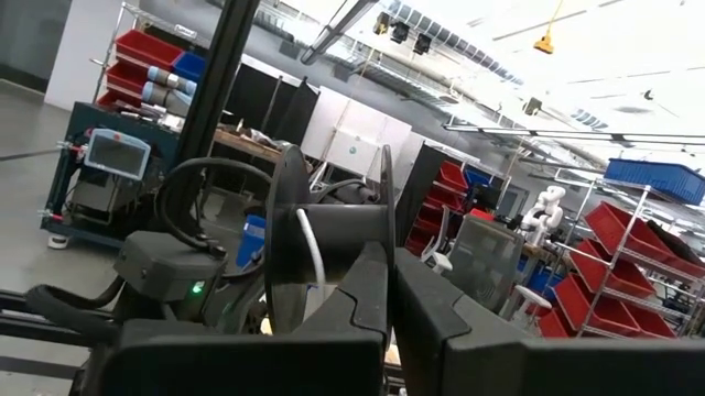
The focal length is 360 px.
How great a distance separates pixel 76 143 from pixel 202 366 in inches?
97.38

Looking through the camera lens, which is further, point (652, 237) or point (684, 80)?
point (684, 80)

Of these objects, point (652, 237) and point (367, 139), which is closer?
point (652, 237)

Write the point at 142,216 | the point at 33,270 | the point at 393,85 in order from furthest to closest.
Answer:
the point at 393,85 > the point at 142,216 > the point at 33,270

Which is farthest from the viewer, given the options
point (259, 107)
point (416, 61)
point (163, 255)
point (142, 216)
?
point (416, 61)

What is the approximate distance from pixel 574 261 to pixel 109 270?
3393 mm

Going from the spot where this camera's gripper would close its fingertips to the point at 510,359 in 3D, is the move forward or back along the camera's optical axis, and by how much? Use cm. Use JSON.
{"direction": "back", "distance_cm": 6.9}

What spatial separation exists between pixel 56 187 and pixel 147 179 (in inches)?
18.38

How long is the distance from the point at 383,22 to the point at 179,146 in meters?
4.491

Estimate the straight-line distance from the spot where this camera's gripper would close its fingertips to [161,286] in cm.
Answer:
21.0

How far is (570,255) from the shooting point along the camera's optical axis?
301.6 centimetres

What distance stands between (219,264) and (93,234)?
2.376 meters

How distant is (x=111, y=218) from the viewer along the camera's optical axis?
228.8cm

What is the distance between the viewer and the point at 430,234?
481.1cm

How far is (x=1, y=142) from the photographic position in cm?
322.3

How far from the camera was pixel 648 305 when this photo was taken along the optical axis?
2.936 meters

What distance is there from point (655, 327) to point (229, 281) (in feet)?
12.840

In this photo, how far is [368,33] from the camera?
459.6 centimetres

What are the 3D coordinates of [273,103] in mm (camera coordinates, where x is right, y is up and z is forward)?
(-938, 1122, 4155)

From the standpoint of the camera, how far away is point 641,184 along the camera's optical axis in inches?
106.86

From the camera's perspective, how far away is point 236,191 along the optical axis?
3378mm

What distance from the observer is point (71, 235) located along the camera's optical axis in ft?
6.814

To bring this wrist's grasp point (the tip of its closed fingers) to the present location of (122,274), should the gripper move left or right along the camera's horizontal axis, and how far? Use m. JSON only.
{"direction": "left", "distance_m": 0.180}

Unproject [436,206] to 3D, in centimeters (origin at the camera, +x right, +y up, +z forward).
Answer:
(110.0, -8.3, 475.6)

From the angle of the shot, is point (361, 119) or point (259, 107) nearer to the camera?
point (259, 107)

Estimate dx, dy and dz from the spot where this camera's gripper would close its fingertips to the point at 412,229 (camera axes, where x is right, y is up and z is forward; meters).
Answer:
(0.771, -0.375, 4.679)

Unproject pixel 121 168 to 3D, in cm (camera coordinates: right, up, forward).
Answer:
(-132.6, 17.8, 201.9)
